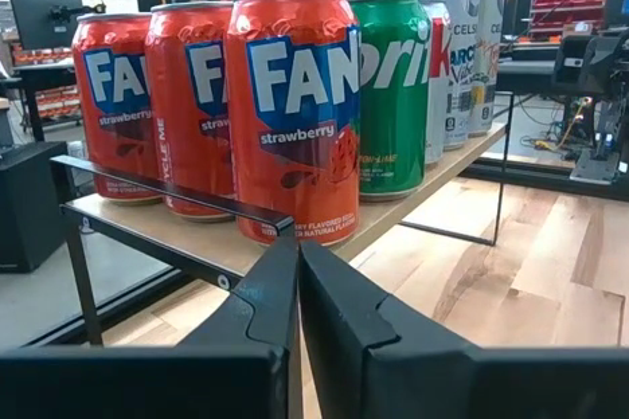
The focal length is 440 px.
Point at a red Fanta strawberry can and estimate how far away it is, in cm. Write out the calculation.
Pixel: (293, 117)
Edge pixels: (230, 116), (356, 116)
Span in pixels = 356 - 230 = 126 px
True span ≈ 5.8 cm
Depth = focal length * true span / span in pixels = 440 * 5.8 / 126 = 20.3 cm
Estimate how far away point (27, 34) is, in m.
2.765
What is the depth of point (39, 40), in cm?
285.0
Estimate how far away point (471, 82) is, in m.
0.373
